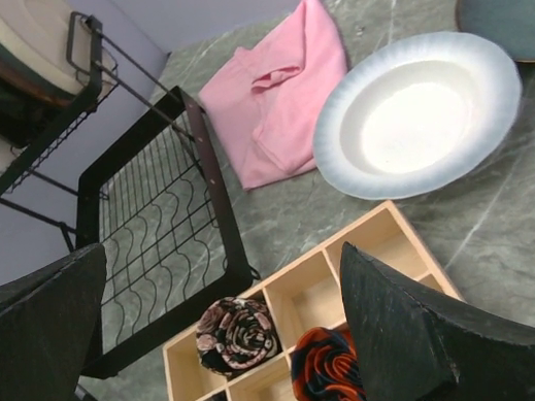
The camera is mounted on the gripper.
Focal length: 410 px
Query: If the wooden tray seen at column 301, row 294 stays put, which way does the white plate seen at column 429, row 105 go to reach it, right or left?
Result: left
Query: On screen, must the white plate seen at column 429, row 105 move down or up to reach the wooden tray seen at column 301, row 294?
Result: down
